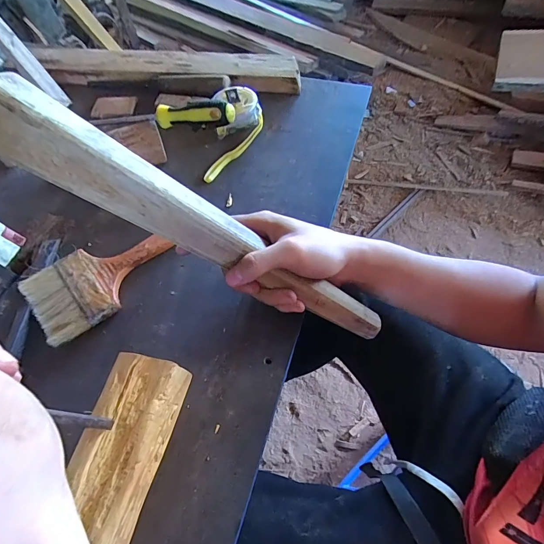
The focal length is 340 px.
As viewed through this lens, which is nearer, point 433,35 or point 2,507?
point 2,507

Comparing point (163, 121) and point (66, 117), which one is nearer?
point (66, 117)

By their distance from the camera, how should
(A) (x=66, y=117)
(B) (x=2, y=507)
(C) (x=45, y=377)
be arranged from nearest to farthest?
(B) (x=2, y=507), (A) (x=66, y=117), (C) (x=45, y=377)

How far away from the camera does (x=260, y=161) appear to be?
1.495 ft

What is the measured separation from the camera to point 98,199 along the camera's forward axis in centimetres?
27.2

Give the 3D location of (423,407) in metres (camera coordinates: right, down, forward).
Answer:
(0.216, 0.194, 0.470)

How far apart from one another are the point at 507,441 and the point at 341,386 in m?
0.667

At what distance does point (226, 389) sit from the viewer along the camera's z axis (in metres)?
0.305

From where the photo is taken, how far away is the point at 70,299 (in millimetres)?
350

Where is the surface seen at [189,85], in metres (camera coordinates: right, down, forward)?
(-0.117, -0.265, 0.513)

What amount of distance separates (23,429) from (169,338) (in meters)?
0.234

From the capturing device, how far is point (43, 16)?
118.5cm

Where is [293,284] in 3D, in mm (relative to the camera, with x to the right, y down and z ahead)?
(20, 12, 304)

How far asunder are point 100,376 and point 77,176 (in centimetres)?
18.1

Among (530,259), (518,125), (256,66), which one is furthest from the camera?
(518,125)

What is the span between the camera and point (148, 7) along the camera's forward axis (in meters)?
1.942

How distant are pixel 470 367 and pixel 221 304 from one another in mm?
380

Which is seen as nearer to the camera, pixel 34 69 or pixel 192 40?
pixel 34 69

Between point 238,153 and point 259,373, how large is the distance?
297 millimetres

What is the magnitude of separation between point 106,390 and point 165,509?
4.11 inches

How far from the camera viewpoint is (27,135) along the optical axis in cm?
24.7

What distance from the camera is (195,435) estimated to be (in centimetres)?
28.7

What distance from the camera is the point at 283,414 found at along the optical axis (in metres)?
0.978
